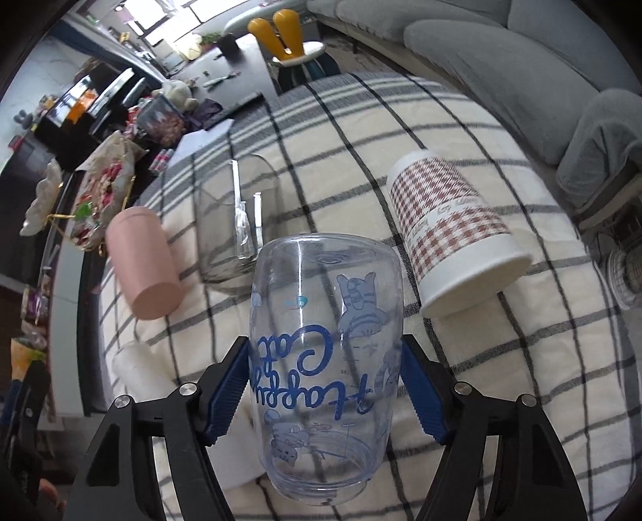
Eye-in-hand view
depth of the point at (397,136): 8 inches
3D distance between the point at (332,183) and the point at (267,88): 18 inches
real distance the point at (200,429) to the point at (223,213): 6 inches
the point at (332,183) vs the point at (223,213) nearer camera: the point at (223,213)
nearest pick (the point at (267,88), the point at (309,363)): the point at (309,363)
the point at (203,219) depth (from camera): 7 inches
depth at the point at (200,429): 2 inches
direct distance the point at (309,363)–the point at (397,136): 9 inches
